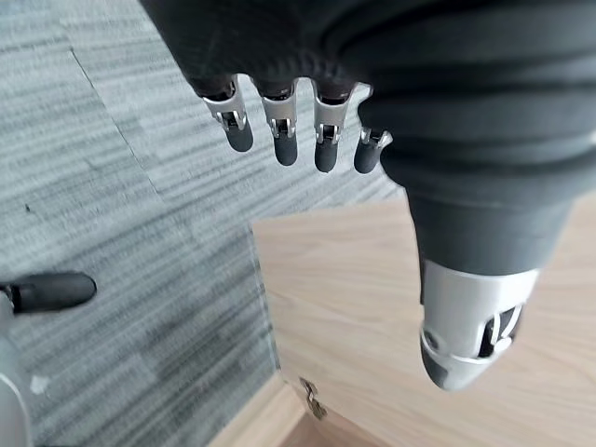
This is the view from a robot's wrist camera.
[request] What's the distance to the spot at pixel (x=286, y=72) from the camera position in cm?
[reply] ~7.6cm
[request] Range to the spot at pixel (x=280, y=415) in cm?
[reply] ~69.1cm
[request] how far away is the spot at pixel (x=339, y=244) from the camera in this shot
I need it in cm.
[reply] ~46.6cm
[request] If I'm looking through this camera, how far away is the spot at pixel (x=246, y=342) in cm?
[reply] ~71.1cm
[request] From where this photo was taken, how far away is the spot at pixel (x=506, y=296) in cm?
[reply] ~6.8cm
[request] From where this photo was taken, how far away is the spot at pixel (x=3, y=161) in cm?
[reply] ~46.4cm
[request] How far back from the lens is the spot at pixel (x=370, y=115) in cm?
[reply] ~6.4cm
